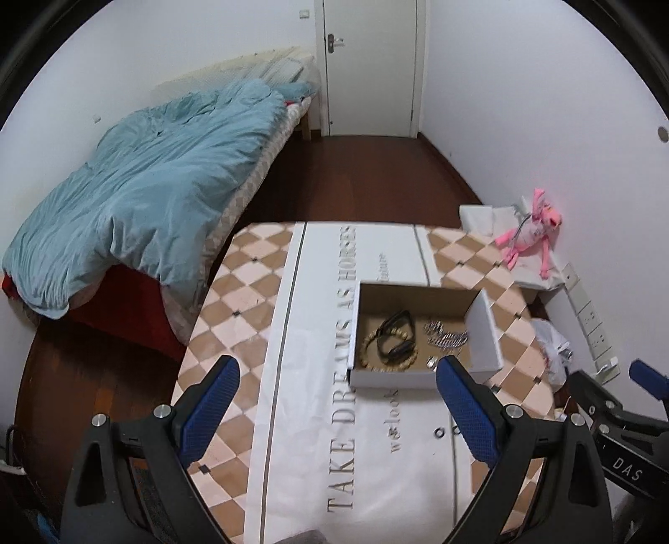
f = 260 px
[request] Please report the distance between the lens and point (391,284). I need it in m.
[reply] About 0.325 m
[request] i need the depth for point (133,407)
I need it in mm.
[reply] About 651 mm
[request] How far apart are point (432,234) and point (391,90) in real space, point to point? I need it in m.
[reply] About 2.111 m
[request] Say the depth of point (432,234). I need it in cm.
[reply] About 49.7 cm
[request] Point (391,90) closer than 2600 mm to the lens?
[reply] Yep
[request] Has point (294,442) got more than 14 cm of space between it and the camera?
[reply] Yep
